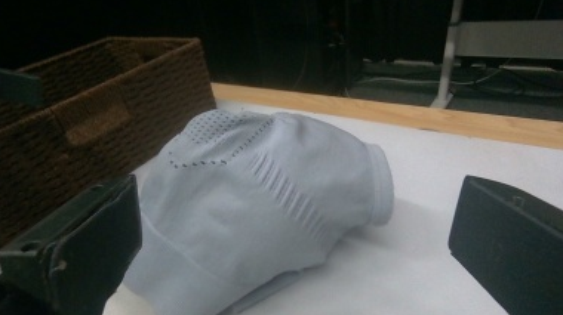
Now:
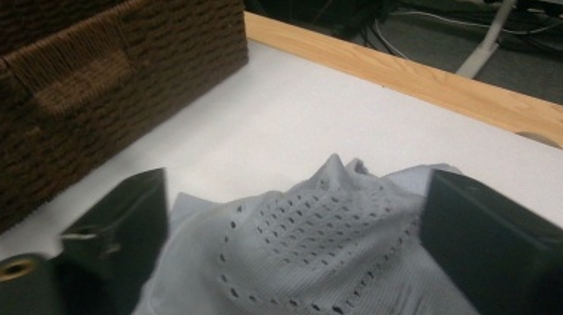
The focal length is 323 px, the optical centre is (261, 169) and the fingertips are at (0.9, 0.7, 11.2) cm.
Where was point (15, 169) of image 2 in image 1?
[51, 184]
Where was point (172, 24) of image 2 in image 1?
[157, 85]
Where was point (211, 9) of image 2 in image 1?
[183, 75]
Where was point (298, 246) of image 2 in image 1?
[202, 135]
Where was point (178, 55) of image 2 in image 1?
[162, 106]
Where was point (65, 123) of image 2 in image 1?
[85, 153]
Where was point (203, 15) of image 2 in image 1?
[178, 79]
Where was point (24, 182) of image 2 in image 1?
[56, 195]
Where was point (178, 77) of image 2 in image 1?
[164, 122]
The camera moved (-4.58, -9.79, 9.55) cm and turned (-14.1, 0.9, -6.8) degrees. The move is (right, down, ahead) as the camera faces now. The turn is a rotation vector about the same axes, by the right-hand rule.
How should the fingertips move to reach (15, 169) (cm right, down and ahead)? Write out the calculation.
In image 1: (51, 184)
Lens distortion: small
Without the rotation = (51, 184) rotated by (14.1, -0.9, 6.8) degrees = (42, 77)
Parallax in y = 77 - 169 = -92 px
Pixels from centre = 77 - 169 = -92 px
Depth = (focal length * move down - pixels from centre * move ahead) / parallax = (323 * (-9.79) - (-92) * 9.55) / (-92) = (-3162.17 - (-878.6)) / (-92) = -2283.57 / (-92) = 24.8 cm
Right of the camera ~ -19.1 cm
Down from the camera ~ 0.0 cm
Offset = (right, down, depth) - fingertips = (-19.1, 0.0, 24.8) - (0.9, 0.7, 11.2) = (-20.0, -0.7, 13.6) cm
Between the fingers? no
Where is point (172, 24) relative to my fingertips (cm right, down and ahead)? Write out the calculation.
In image 1: (157, 85)
Lens distortion: small
Without the rotation = (157, 85) rotated by (14.1, -0.9, 6.8) degrees = (157, -22)
Parallax in y = -22 - 24 = -46 px
Pixels from centre = -22 - 169 = -191 px
Depth = (focal length * move down - pixels from centre * move ahead) / parallax = (323 * (-9.79) - (-191) * 9.55) / (-46) = (-3162.17 - (-1824.05)) / (-46) = -1338.12 / (-46) = 29.1 cm
Right of the camera ~ -8.1 cm
Down from the camera ~ -13.2 cm
Offset = (right, down, depth) - fingertips = (-8.1, -13.2, 29.1) - (0.9, 0.7, 11.2) = (-9.0, -13.9, 17.9) cm
Between the fingers? no
